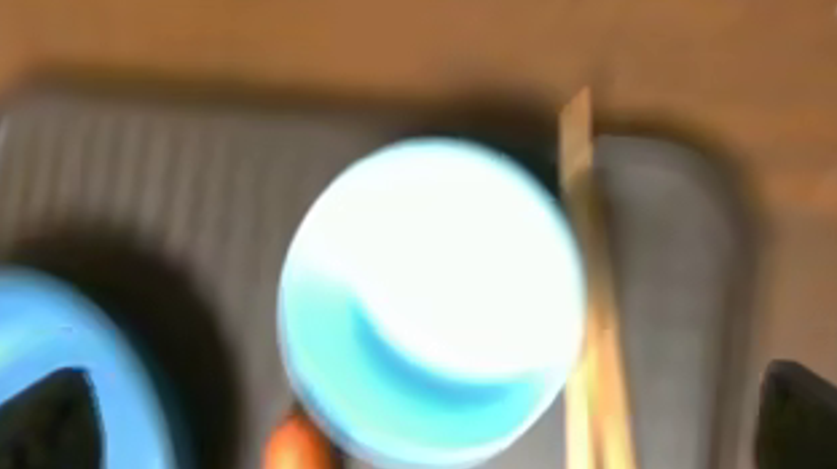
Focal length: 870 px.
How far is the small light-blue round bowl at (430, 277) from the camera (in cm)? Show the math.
Actual size ≈ 11.8 cm
Edges: (322, 196), (540, 414)
Size in the image = √((540 − 322)² + (414 − 196)²) = 308 px
Distance from the camera = focal length × actual size ÷ size in the image = 870 × 11.8 ÷ 308 = 33.3 cm
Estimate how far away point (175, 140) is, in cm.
43.8
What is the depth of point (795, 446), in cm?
8.6
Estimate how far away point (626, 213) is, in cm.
36.2
